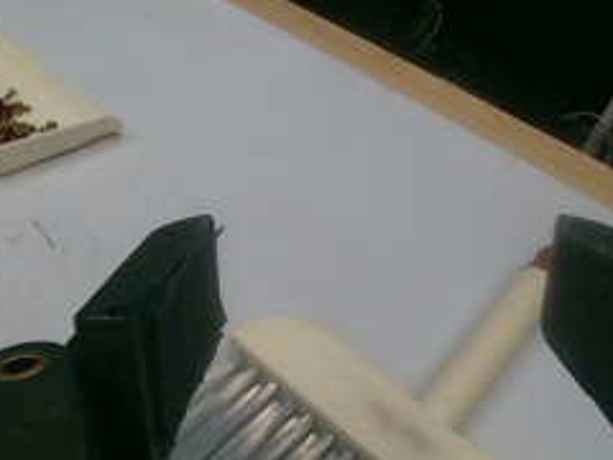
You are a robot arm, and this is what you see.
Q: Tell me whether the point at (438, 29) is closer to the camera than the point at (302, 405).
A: No
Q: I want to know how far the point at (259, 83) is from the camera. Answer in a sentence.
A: The camera is 424 millimeters from the point at (259, 83).
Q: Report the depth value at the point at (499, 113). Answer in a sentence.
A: I'd say 494 millimeters.
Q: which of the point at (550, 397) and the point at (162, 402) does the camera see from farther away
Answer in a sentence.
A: The point at (550, 397) is further.
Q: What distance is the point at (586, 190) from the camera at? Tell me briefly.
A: Roughly 423 millimeters from the viewpoint.
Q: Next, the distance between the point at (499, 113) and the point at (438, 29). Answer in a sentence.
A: My estimate is 1560 millimeters.
